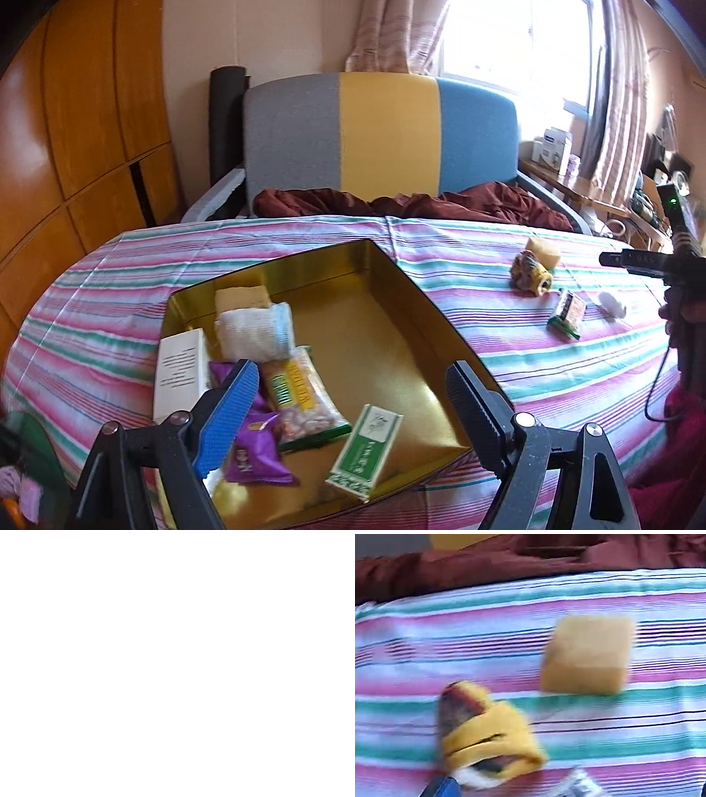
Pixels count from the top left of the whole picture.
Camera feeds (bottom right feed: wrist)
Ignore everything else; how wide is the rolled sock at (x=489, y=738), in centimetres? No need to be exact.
roughly 6 centimetres
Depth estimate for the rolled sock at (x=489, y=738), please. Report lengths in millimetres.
roughly 218 millimetres
